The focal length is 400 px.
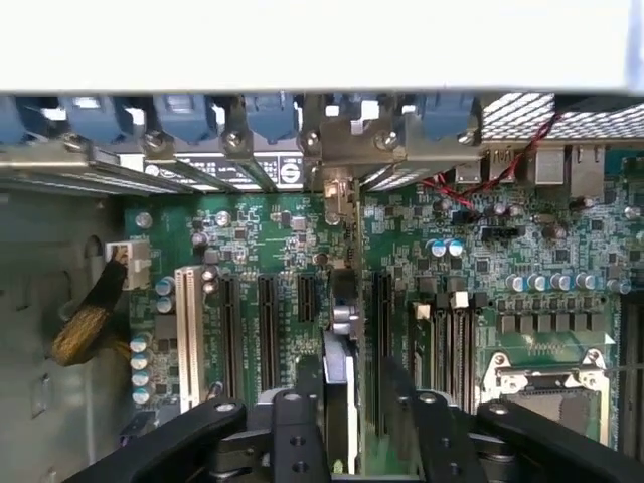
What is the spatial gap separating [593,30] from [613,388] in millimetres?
238

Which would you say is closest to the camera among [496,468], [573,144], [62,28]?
[62,28]

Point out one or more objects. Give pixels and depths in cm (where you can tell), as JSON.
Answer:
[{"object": "gpu", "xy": [342, 351]}, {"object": "green motherboard", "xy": [474, 232], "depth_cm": 21.7}]

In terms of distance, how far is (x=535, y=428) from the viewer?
3.48 inches

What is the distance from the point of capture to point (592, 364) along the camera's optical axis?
0.224 m

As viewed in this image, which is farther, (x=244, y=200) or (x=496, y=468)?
(x=244, y=200)

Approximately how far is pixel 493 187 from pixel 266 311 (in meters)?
0.140

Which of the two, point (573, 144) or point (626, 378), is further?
point (626, 378)

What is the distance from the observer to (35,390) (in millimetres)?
149

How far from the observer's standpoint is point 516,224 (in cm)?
21.8

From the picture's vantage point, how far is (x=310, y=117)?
0.333 ft

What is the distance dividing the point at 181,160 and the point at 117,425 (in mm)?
169

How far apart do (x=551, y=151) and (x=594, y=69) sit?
0.468 ft

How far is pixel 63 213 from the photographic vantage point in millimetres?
167

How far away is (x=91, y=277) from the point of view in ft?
0.615

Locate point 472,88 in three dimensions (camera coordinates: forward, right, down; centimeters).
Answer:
(6.3, 2.4, -2.5)

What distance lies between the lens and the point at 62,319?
16.5 cm

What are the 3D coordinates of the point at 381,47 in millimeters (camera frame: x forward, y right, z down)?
(61, 9, -31)
